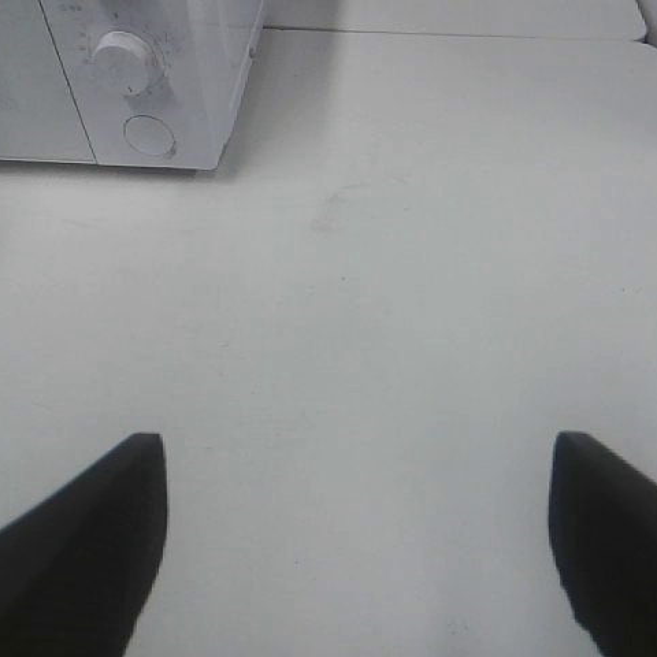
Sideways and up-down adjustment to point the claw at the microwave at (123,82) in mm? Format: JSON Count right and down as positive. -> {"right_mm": -146, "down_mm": -46}
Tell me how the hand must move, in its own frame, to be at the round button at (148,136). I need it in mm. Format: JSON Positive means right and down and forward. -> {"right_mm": -145, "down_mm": -7, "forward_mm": 411}
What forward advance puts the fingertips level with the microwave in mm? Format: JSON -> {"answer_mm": 372}
